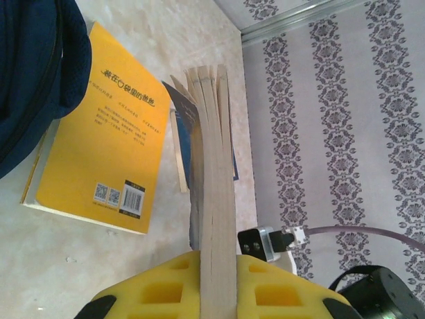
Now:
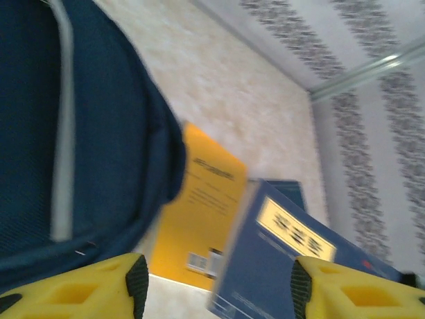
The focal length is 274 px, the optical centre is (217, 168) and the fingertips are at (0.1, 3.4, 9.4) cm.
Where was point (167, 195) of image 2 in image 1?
[59, 100]
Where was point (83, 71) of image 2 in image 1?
out of view
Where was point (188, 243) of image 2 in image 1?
[96, 171]
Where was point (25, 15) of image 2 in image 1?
out of view
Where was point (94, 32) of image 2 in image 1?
out of view
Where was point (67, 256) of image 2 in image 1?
out of view
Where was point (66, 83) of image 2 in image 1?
out of view
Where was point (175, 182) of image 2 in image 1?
[71, 82]
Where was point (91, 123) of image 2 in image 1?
out of view
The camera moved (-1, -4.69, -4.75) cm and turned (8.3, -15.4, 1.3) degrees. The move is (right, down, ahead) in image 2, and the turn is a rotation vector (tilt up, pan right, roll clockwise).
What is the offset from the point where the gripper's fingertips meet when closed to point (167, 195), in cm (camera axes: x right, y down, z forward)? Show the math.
Same point in image 1: (59, 100)
Lens distortion: small
Corrected for the turn = (59, 100) rotated by (-8.3, 15.4, -1.3) degrees = (147, 148)
Disparity in y = 148 - 195 = -47 px
Pixels from centre = 148 - 168 = -20 px
Depth = (focal length · move down - pixels from centre · move ahead) / disparity = (274 · (-4.69) - (-20) · (-4.75)) / (-47) = (-1285.06 - 95) / (-47) = -1380.06 / (-47) = 29.4 cm
Right of the camera = (x - centre x) · depth / focal length = (167 - 217) · 29.4 / 274 = -5.4 cm
Down from the camera = (y - centre y) · depth / focal length = (195 - 168) · 29.4 / 274 = 2.9 cm
Offset = (right, down, depth) - fingertips = (-5.4, 2.9, 29.4) - (0.1, 3.4, 9.4) = (-5.5, -0.5, 20.0) cm
Would the fingertips close on that exact spot? no
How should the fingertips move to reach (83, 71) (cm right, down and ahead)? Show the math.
Same point in image 1: out of view, so can't triangulate
Depth ≈ 20.5 cm
Right of the camera ≈ -10.1 cm
Down from the camera ≈ -7.4 cm
Offset = (right, down, depth) - fingertips = (-10.1, -7.4, 20.5) - (0.1, 3.4, 9.4) = (-10.2, -10.8, 11.1) cm
Would the fingertips close on that exact spot? no
